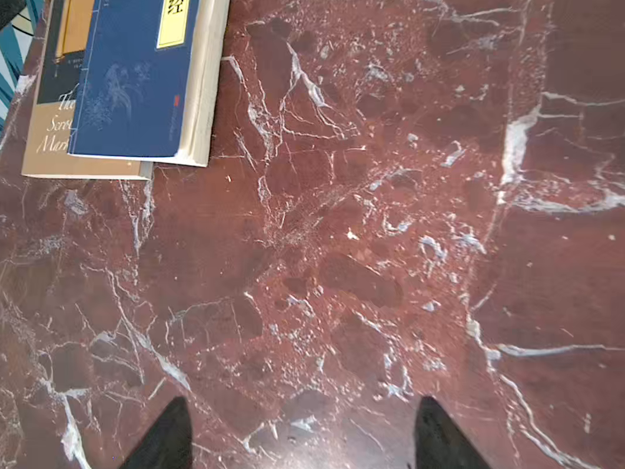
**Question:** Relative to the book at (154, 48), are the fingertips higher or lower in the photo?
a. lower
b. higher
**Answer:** a. lower

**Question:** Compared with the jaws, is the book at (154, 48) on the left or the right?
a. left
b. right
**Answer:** a. left

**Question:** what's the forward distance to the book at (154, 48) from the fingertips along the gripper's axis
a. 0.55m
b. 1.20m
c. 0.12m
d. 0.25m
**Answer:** d. 0.25m

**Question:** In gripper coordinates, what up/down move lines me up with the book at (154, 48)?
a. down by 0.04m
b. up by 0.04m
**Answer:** b. up by 0.04m

